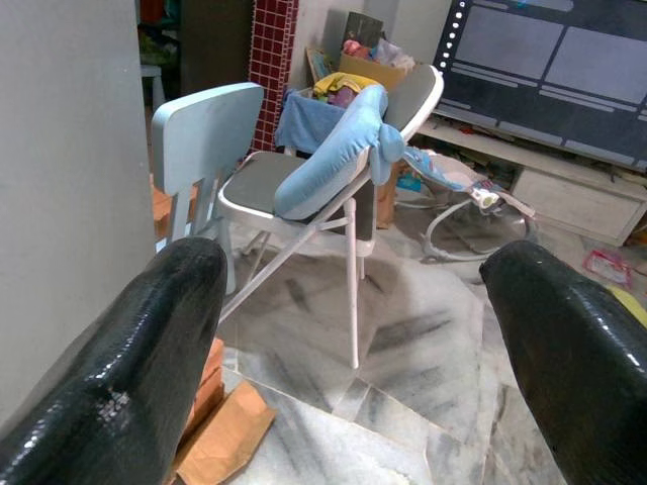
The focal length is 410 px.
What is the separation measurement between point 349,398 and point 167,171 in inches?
27.08

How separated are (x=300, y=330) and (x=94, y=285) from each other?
695mm

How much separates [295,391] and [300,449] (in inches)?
5.65

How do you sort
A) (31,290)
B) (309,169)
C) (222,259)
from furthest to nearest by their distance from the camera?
(309,169), (31,290), (222,259)

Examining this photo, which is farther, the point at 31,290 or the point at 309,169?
the point at 309,169

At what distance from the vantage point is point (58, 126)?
1.455 feet

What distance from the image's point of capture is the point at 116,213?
0.572 m

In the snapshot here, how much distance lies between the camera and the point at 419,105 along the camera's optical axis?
30.89 inches

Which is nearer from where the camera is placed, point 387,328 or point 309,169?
point 309,169

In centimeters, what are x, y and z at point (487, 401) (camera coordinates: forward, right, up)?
(108.8, 43.4, -44.1)

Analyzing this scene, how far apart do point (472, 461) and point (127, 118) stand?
3.257ft

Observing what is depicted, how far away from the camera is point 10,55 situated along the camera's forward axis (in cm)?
37.4

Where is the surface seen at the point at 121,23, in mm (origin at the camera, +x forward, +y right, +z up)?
(490, -246, 257)

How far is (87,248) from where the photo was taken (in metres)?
0.533

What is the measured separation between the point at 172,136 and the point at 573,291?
76.2 centimetres

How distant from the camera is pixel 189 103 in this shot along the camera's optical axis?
29.51 inches

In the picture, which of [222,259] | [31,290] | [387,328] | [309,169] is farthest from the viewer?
[387,328]

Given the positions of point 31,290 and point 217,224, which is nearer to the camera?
point 31,290

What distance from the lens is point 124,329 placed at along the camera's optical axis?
0.215 feet

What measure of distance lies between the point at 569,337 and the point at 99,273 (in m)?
0.615

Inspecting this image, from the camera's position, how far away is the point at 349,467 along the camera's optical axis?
2.900ft

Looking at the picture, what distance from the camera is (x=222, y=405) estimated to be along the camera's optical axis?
2.849ft

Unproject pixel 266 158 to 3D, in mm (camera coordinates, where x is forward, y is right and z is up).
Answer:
(1156, -166, 223)
